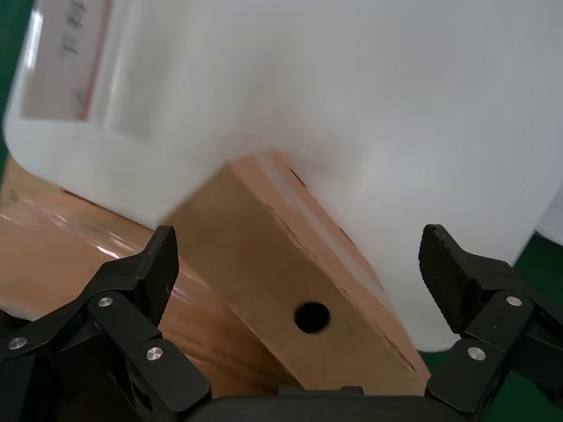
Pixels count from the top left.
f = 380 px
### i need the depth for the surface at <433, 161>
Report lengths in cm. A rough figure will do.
42

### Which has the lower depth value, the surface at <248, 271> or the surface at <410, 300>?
surface at <248, 271>

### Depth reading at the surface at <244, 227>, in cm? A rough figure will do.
19

